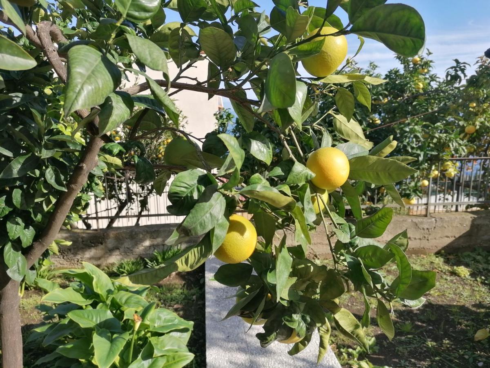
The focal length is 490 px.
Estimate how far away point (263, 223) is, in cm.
81.3
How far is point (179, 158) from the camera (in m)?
0.930
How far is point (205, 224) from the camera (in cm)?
65.5
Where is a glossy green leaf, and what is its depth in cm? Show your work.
Location: (393, 28)
Edge pixels: (357, 19), (424, 37)
Size in pixels = √((424 - 357)² + (37 - 19)²) = 69 px
Actual size ≈ 9.5 cm
Depth = focal length × actual size / size in pixels = 490 × 9.5 / 69 = 67.5 cm
